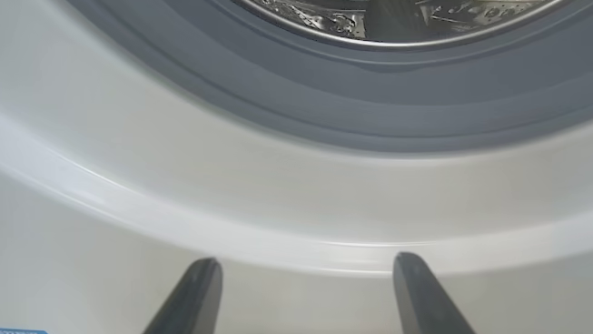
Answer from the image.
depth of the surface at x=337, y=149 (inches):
8.1
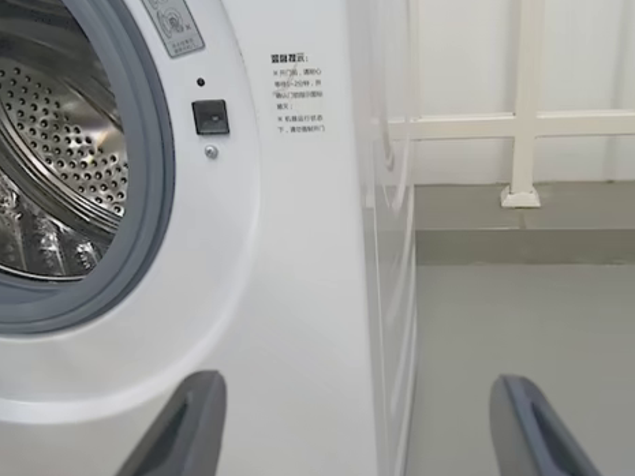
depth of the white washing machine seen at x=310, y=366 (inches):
18.6
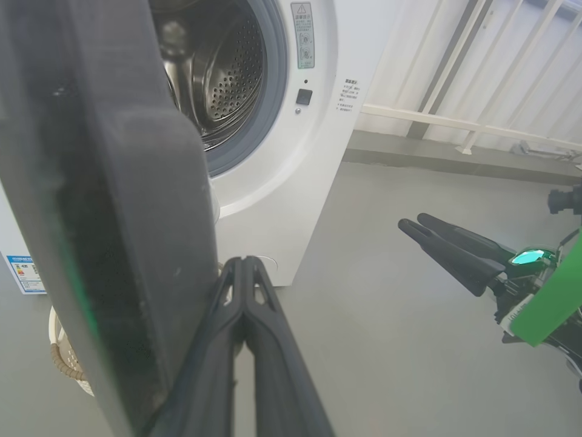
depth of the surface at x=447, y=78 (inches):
56.4
